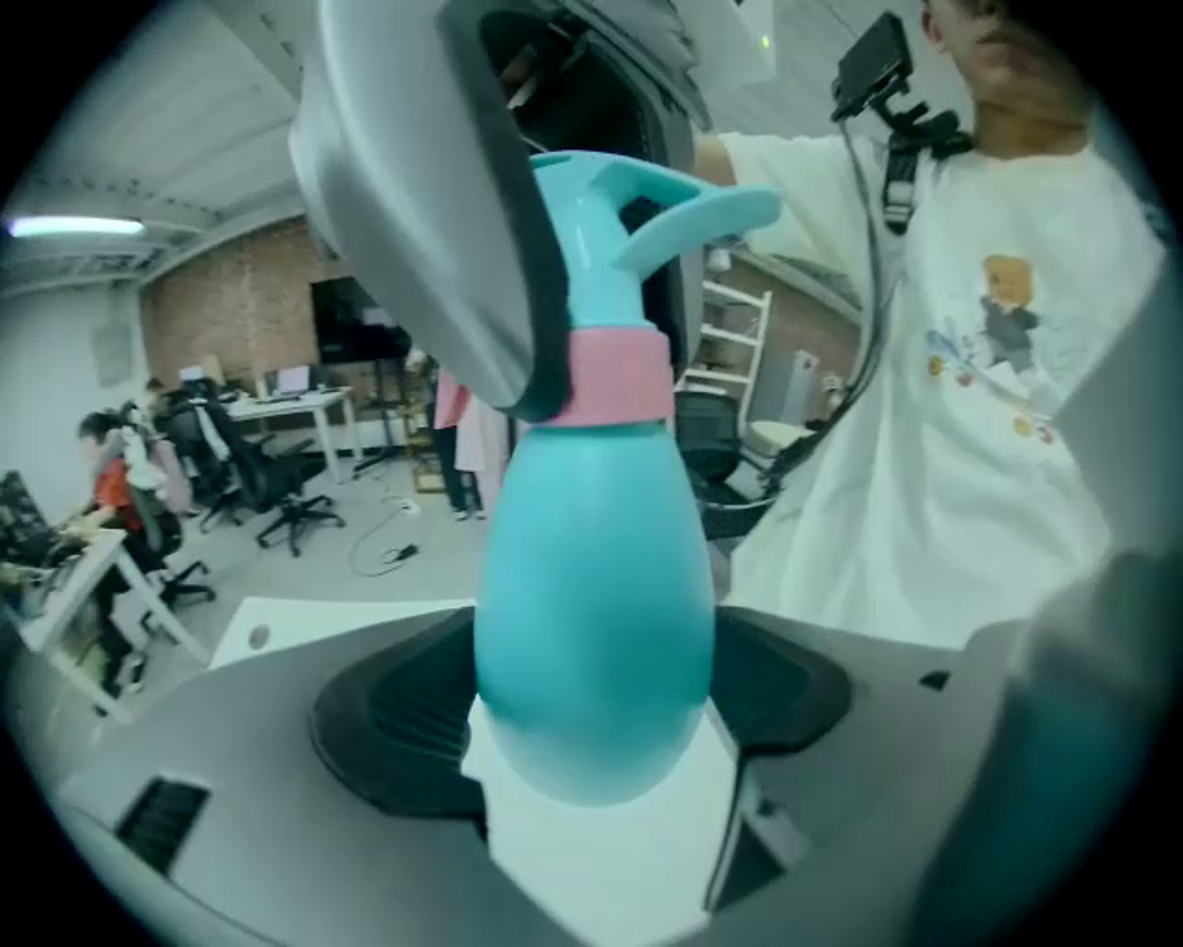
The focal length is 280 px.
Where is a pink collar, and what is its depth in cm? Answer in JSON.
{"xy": [601, 380], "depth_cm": 4.6}
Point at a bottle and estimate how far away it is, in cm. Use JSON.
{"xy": [596, 631], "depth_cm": 4.8}
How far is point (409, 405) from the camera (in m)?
2.120
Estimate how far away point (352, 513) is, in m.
1.732
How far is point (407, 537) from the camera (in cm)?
163.9
